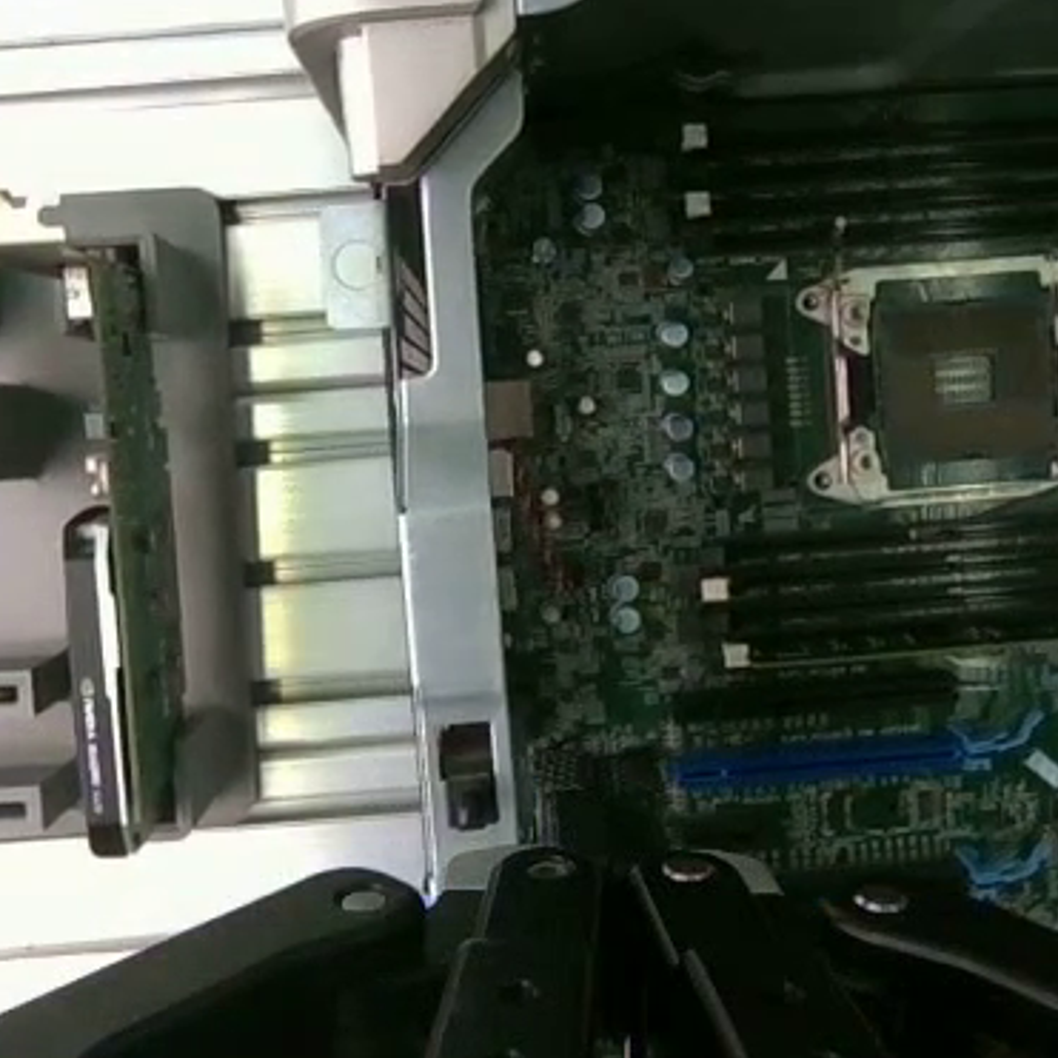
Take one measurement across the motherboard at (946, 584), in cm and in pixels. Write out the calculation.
True span ≈ 24.6 cm
Opposite edges: (935, 96), (954, 871)
Span in pixels = √((954 - 935)² + (871 - 96)²) = 775 px
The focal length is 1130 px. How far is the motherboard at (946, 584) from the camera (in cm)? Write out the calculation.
Distance from the camera = focal length · true span / span in pixels = 1130 · 24.6 / 775 = 35.9 cm
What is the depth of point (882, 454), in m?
0.352
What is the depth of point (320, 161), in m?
0.368
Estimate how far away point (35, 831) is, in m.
0.342
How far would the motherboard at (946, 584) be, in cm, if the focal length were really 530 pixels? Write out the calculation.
Distance from the camera = focal length · true span / span in pixels = 530 · 24.6 / 775 = 16.8 cm
